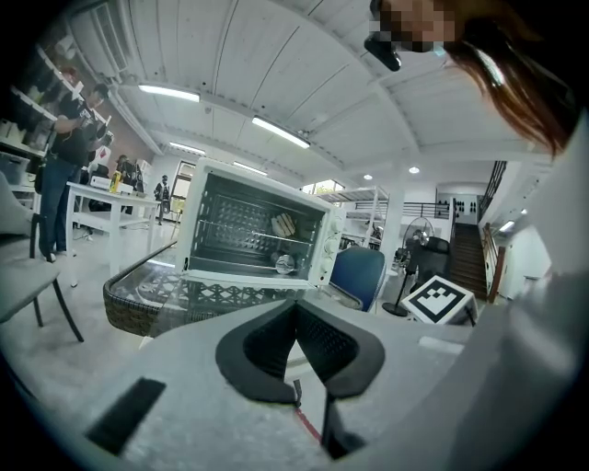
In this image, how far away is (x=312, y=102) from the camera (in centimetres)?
176.2

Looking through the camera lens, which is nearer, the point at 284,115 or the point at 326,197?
the point at 284,115

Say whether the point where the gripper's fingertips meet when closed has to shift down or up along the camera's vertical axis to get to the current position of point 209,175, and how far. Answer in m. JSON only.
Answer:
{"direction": "up", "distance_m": 0.170}

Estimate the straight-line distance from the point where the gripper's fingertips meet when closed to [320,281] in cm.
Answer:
32.2

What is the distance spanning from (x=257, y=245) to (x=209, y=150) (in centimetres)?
459.0

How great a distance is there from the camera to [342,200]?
131.53 inches

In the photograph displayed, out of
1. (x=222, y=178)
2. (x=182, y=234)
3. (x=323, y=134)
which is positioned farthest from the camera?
(x=323, y=134)

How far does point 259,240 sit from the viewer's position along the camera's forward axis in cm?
55.5

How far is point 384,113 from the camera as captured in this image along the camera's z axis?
1540 mm

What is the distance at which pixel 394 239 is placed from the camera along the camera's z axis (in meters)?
2.13

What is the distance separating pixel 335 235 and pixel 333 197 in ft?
10.25

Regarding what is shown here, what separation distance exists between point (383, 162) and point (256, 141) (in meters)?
3.12

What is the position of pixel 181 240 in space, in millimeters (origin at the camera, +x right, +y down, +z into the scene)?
(-227, 20, 236)

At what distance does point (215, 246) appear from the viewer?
48.1 cm

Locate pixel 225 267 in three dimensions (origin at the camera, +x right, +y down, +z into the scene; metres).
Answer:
(-0.175, 0.094, 0.329)

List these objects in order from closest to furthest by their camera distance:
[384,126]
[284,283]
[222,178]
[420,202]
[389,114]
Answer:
[222,178], [284,283], [389,114], [384,126], [420,202]

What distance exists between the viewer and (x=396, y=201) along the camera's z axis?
217.8cm

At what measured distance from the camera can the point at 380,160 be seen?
2554 millimetres

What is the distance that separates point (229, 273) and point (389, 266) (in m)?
2.65

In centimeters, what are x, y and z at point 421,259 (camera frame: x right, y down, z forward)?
(154.0, 35.6, 131.1)

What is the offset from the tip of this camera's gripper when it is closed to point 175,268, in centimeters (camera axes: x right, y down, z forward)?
(-25.7, 2.6, 12.3)

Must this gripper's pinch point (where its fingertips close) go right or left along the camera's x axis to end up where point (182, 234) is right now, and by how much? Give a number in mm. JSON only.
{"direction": "left", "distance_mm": 233}

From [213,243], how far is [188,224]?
0.26 m

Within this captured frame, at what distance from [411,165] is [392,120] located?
0.93 m

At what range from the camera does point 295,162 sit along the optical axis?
158.45 inches

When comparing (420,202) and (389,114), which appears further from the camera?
(420,202)

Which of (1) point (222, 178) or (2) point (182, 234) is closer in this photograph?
(2) point (182, 234)
